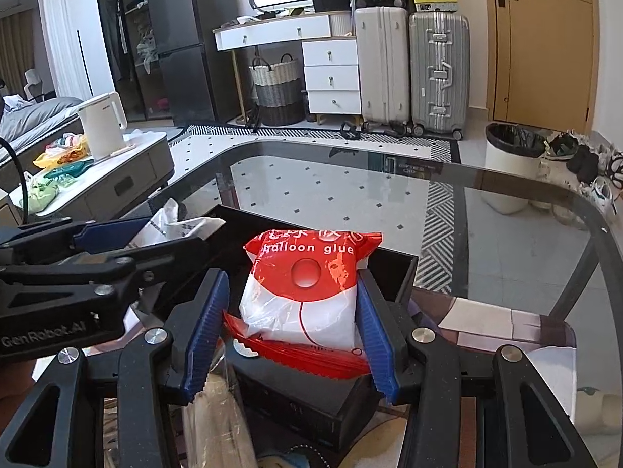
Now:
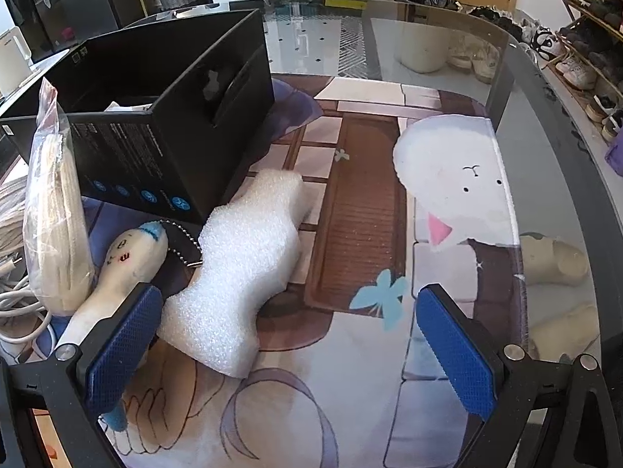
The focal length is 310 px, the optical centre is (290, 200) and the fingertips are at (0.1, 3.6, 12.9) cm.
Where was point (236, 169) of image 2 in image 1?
[370, 400]
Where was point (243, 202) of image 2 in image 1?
[387, 459]
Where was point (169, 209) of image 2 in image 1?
[313, 440]
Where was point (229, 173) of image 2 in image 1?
[364, 401]
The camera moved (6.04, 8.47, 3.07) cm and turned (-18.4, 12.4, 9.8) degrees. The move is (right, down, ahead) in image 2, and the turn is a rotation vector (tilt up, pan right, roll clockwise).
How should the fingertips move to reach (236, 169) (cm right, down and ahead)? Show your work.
In image 1: (370, 400)
Lens distortion: too large to triangulate
Depth ≈ 18.1 cm
Right of the camera = (x - centre x) * depth / focal length = (236 - 290) * 18.1 / 310 = -3.2 cm
Down from the camera = (y - centre y) * depth / focal length = (169 - 200) * 18.1 / 310 = -1.8 cm
Offset = (right, down, depth) - fingertips = (-3.2, -1.8, 18.1) - (0.1, 3.6, 12.9) = (-3.3, -5.4, 5.2) cm
Would the fingertips close on that exact spot? no
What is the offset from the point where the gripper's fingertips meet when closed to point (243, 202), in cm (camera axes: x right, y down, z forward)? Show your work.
In image 1: (387, 459)
Lens distortion: too large to triangulate
Depth ≈ 14.0 cm
Right of the camera = (x - centre x) * depth / focal length = (243 - 290) * 14.0 / 310 = -2.1 cm
Down from the camera = (y - centre y) * depth / focal length = (202 - 200) * 14.0 / 310 = 0.1 cm
Offset = (right, down, depth) - fingertips = (-2.1, 0.1, 14.0) - (0.1, 3.6, 12.9) = (-2.2, -3.5, 1.1) cm
Would the fingertips close on that exact spot? no
